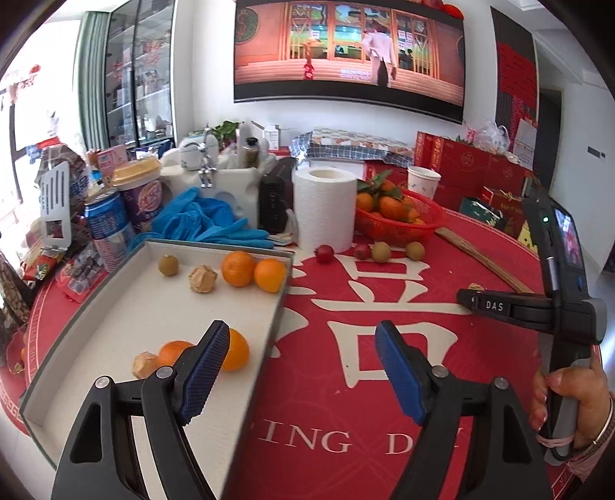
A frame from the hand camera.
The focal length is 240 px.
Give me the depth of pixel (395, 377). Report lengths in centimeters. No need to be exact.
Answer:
Close to 8 cm.
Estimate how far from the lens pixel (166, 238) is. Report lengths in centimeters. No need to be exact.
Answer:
Pixel (166, 238) sits about 29 cm away.
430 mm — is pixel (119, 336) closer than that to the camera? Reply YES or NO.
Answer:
YES
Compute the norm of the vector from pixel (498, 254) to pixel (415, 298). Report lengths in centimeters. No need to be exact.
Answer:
I get 25 cm.
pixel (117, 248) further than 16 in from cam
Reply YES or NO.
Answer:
NO
